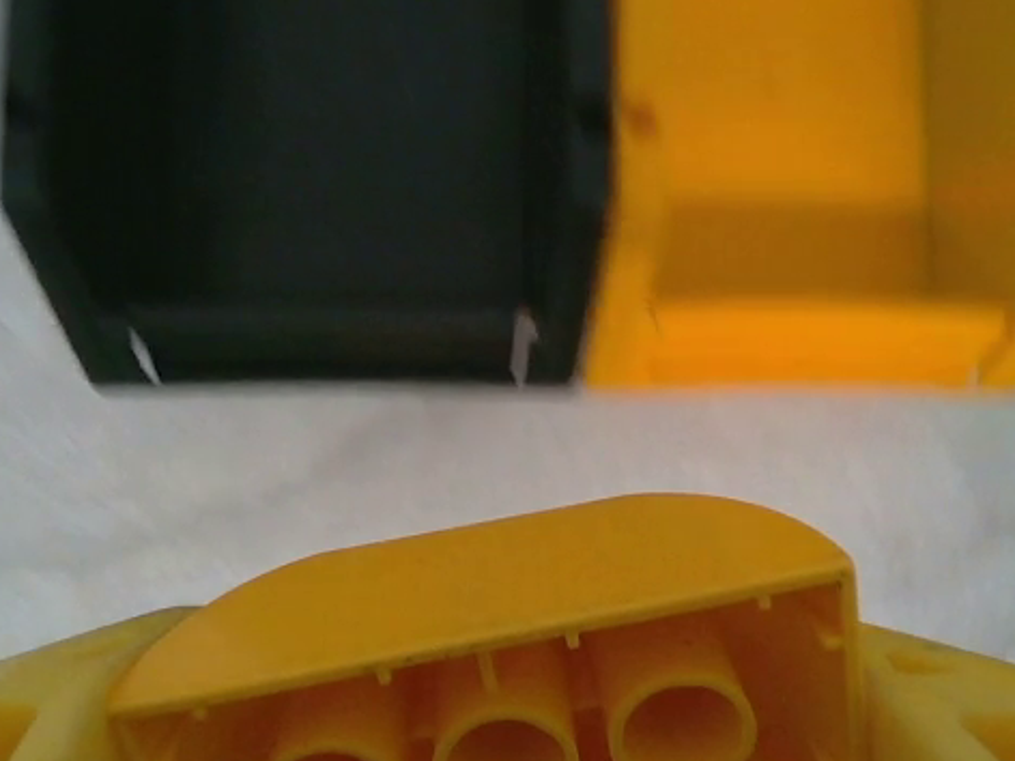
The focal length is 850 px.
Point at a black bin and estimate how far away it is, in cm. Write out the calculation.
Position in the image: (46, 149)
Endpoints: (3, 105), (609, 105)
Apparent size = 609 - 3 = 606 px
Real size ~ 11.7 cm
Depth = focal length * real size / apparent size = 850 * 11.7 / 606 = 16.4 cm
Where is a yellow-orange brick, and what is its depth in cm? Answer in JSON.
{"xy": [499, 654], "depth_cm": 7.6}
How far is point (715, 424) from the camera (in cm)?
25.0
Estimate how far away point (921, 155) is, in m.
0.252
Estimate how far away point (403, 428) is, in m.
0.242
